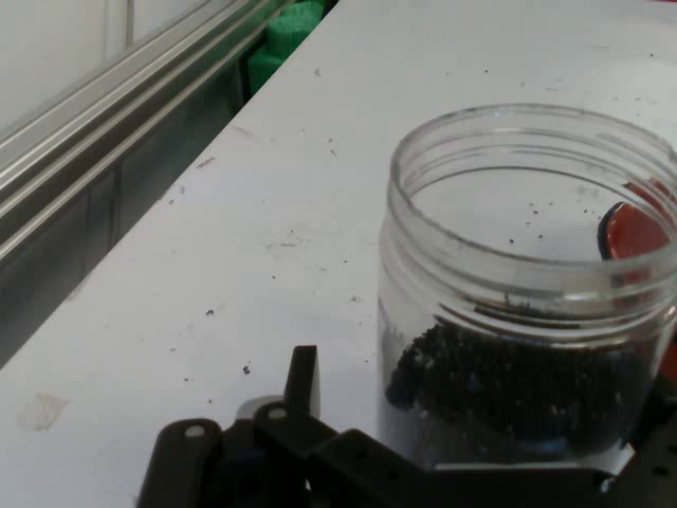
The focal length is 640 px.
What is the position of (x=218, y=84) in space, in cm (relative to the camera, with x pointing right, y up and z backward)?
(-18.0, 25.4, -96.1)

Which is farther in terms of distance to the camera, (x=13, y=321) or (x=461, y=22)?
(x=461, y=22)

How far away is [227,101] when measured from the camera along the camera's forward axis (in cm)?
101.4

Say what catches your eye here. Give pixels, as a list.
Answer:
- jar [529, 286]

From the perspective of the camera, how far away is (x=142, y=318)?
0.363 m

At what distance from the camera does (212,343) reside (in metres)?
0.346

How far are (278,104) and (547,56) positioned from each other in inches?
10.95

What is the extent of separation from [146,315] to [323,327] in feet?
0.332

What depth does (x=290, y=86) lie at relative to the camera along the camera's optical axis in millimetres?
601

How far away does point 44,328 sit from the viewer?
358mm

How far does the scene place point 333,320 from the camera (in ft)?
1.175

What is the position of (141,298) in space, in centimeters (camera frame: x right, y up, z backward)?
(-11.6, -2.6, -37.6)

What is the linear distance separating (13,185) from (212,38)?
0.352 m

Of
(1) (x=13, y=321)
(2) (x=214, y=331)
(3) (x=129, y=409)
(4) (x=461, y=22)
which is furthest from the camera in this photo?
(4) (x=461, y=22)

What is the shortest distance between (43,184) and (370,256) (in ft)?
0.979

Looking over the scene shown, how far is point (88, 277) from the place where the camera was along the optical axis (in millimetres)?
390

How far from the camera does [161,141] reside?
83.8 cm

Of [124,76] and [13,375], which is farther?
[124,76]
